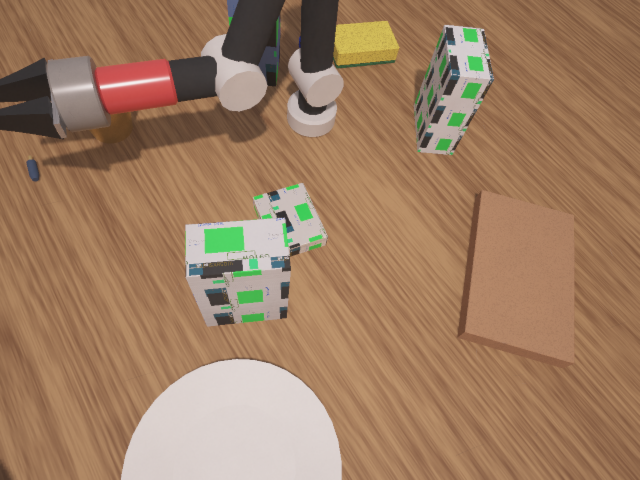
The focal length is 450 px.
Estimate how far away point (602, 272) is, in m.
0.65
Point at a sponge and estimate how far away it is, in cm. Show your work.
Location: (364, 44)
Endpoints: (363, 23), (367, 65)
Apparent size = sqrt((367 - 363)**2 + (65 - 23)**2) = 42 px
Real size ~ 7.6 cm
Distance from the camera = focal length * real size / apparent size = 450 * 7.6 / 42 = 81.4 cm
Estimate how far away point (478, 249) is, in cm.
61.9
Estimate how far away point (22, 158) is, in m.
0.65
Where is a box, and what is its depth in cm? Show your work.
Location: (296, 217)
Endpoints: (275, 190), (304, 251)
Apparent size = sqrt((304 - 275)**2 + (251 - 190)**2) = 68 px
Real size ~ 9.7 cm
Distance from the camera = focal length * real size / apparent size = 450 * 9.7 / 68 = 64.2 cm
